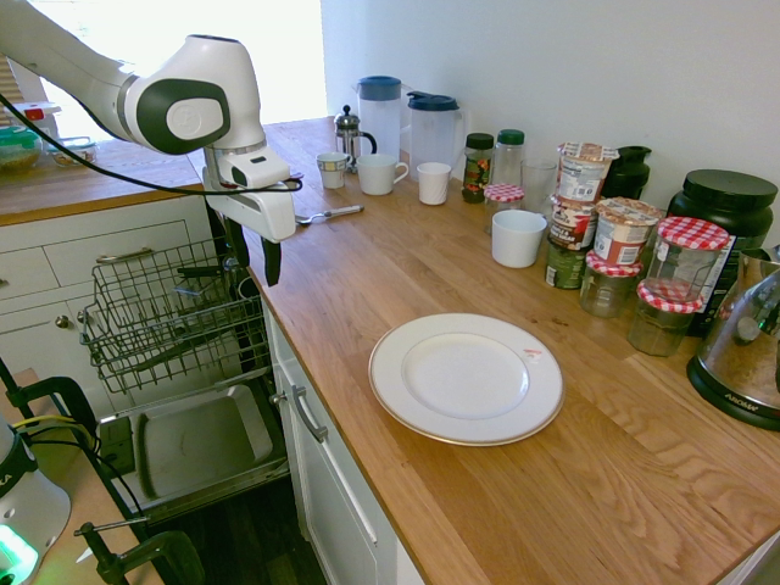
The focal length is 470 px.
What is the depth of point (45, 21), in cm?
51.2
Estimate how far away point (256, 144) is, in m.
0.65
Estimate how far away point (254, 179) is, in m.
0.62
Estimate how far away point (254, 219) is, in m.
0.68
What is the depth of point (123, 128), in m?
0.57
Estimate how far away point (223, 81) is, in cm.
58.3
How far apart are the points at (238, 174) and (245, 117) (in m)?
0.07
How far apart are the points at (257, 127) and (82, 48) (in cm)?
21.1
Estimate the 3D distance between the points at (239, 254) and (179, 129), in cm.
27.1
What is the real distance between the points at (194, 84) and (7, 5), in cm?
17.1
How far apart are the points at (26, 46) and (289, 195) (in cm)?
31.8
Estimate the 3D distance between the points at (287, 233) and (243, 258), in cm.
16.9
